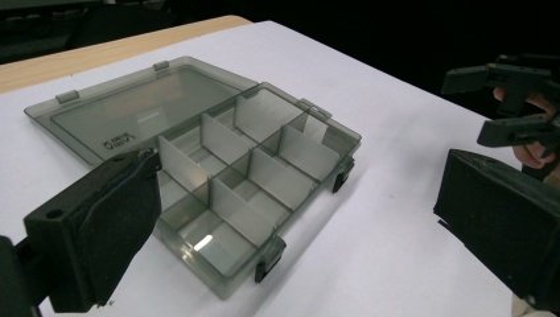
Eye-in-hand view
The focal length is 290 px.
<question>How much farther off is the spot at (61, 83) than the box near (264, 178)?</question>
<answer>About 62 mm.</answer>
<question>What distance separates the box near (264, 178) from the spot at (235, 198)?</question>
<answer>About 55 mm.</answer>
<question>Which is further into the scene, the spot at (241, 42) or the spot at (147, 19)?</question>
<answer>The spot at (147, 19).</answer>
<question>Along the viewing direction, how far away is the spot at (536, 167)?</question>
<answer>About 258 mm.</answer>
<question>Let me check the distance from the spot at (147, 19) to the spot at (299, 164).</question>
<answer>About 938 mm.</answer>
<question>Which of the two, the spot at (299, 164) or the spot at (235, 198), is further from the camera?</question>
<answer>The spot at (299, 164).</answer>
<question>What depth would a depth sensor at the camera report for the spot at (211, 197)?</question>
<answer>About 230 mm.</answer>
